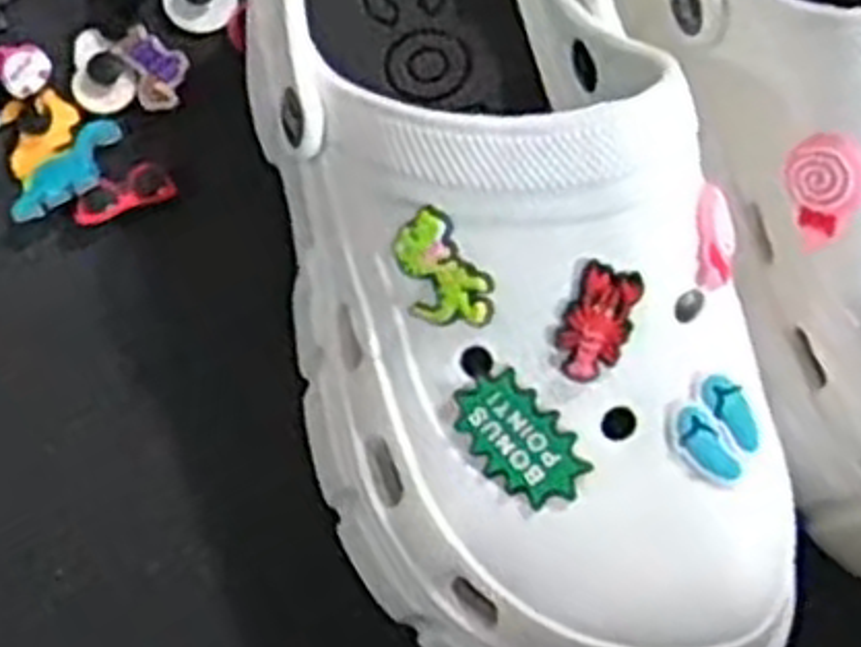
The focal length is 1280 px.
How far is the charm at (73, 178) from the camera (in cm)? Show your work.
Edges: (15, 223), (121, 127)
Real span ≈ 4.5 cm
Span in the image = √((121 − 15)² + (223 − 127)²) = 143 px
Depth = focal length × real span / span in the image = 1280 × 4.5 / 143 = 40.3 cm
